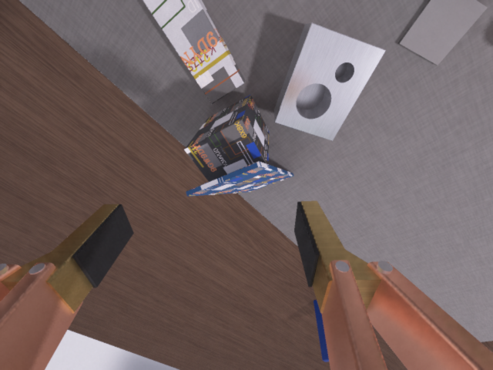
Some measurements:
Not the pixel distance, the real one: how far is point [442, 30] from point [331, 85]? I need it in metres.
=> approximately 0.116 m
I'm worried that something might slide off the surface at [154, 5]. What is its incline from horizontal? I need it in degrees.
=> approximately 0 deg
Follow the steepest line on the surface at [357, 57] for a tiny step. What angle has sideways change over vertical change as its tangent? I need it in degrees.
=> approximately 90 deg
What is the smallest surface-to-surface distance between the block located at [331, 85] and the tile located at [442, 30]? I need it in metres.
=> approximately 0.028 m
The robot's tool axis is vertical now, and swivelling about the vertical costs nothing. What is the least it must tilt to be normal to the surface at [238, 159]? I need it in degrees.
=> approximately 0 deg
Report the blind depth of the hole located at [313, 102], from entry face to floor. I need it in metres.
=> approximately 0.032 m
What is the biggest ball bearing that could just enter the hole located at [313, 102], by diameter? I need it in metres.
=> approximately 0.033 m
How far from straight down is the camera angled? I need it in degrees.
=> approximately 37 deg
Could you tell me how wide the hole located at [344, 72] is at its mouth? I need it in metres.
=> approximately 0.016 m
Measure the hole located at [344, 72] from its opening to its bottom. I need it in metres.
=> approximately 0.023 m
